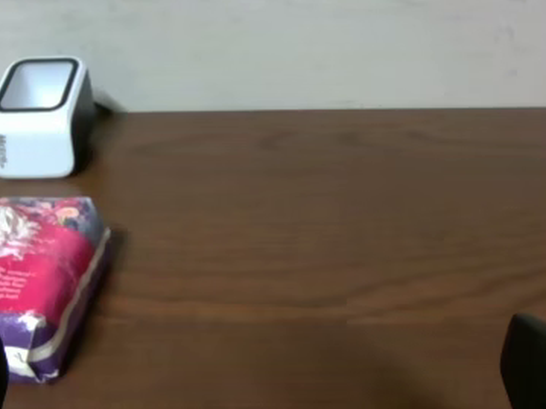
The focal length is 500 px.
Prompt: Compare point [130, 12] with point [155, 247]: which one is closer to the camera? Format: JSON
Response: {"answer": "point [155, 247]"}

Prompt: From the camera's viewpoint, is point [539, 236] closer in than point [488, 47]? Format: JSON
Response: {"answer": true}

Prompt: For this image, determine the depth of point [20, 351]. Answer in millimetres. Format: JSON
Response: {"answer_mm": 254}

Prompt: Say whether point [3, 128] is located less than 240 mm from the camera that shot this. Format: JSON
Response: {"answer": false}

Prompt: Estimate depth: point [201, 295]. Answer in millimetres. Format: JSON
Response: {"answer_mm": 339}

